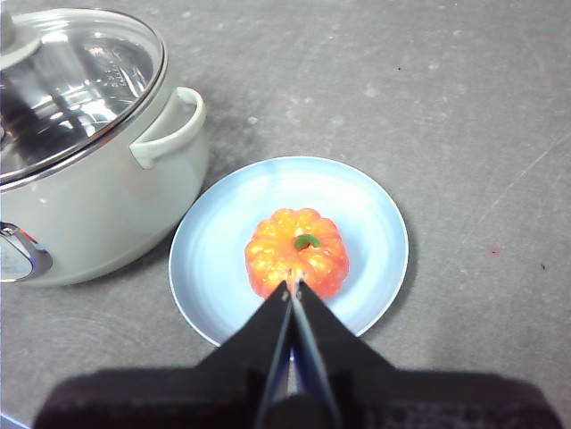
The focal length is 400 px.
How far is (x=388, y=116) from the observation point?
456 millimetres

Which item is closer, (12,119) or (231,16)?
(12,119)

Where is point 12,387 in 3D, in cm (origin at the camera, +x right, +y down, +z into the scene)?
(-22.1, 13.7, 31.6)

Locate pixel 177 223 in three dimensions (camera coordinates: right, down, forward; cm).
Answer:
(-10.5, 1.0, 36.5)

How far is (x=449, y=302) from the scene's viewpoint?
1.043 feet

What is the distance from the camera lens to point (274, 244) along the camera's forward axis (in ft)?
0.98

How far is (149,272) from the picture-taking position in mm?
366

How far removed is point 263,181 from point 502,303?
234mm

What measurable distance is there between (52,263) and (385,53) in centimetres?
45.3

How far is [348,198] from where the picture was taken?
1.254ft

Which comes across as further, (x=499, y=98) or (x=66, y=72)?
(x=499, y=98)

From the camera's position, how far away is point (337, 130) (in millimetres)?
453

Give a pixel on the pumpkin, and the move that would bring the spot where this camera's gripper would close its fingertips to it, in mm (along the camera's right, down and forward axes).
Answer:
[298, 251], offset (4, 2, 163)

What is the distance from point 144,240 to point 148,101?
115 mm

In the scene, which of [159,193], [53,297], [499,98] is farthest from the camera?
[499,98]

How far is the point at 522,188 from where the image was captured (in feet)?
1.23

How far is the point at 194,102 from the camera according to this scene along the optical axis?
12.68 inches

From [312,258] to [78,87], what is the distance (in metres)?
0.32
